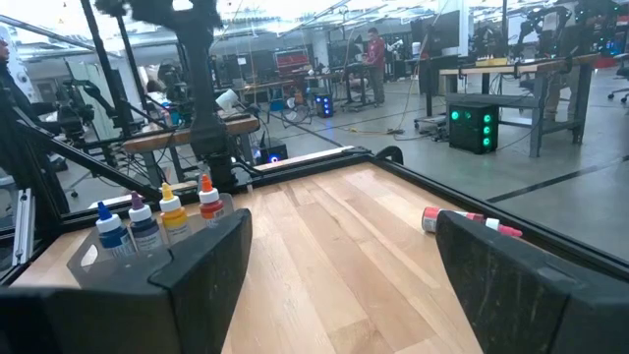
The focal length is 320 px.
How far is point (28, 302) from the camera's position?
0.035 metres

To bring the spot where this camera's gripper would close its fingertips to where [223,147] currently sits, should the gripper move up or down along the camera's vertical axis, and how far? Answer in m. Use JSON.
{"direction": "up", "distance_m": 0.084}

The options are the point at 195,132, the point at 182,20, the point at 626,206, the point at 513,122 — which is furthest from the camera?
the point at 513,122

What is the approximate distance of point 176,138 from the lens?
1836mm

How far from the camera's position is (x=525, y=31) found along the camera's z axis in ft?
8.762

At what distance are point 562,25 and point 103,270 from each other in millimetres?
3508

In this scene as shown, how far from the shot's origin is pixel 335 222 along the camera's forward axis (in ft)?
1.769

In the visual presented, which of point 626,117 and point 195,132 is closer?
point 195,132

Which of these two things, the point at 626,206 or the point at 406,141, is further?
the point at 406,141

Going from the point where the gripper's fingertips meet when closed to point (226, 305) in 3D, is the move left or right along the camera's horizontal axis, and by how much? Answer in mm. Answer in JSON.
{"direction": "left", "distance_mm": 34}

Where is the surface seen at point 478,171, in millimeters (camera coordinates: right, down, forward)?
(1415, -40, 2722)

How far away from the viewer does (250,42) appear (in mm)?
4326

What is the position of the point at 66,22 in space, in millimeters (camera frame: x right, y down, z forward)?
(-2651, -1650, 3365)

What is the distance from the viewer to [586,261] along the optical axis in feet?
1.135

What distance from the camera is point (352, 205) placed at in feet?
1.945

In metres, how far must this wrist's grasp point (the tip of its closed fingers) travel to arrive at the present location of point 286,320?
0.275

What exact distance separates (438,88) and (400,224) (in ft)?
13.860

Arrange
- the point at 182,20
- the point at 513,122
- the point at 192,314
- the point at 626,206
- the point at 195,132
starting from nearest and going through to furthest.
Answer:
the point at 192,314 → the point at 182,20 → the point at 195,132 → the point at 626,206 → the point at 513,122

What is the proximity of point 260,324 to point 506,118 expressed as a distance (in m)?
4.107

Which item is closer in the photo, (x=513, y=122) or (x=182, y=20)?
(x=182, y=20)

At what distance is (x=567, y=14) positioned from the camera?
2628 mm

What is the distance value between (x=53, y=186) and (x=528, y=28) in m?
3.358

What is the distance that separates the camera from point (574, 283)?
0.198ft

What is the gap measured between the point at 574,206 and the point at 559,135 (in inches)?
65.81

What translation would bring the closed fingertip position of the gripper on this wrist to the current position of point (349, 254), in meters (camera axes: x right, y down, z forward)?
(0.039, 0.090, 0.336)

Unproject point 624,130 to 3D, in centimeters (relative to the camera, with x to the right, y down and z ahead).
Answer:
(309.1, -45.6, 312.9)

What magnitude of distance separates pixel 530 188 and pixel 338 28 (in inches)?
135.18
